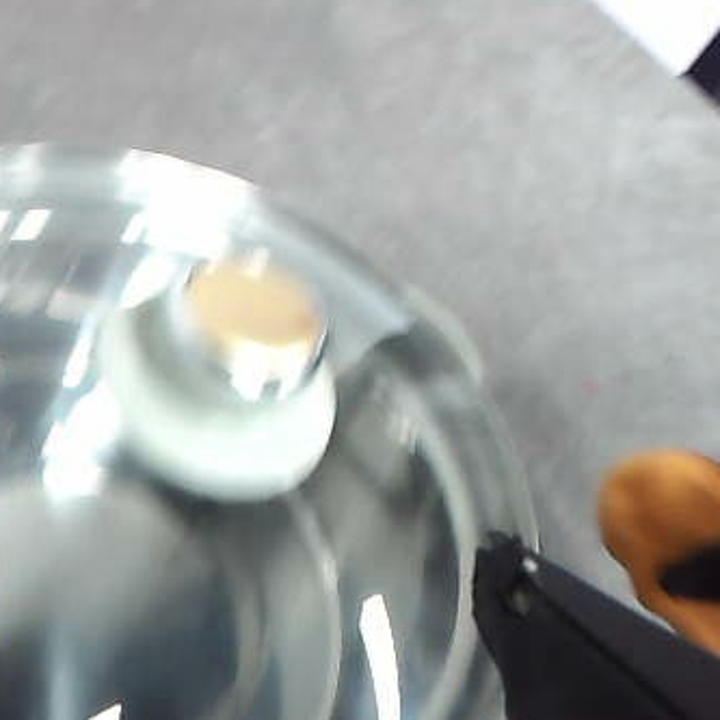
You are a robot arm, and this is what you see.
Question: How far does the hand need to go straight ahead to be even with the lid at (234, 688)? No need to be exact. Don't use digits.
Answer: nineteen centimetres

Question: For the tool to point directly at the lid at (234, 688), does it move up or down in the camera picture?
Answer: down

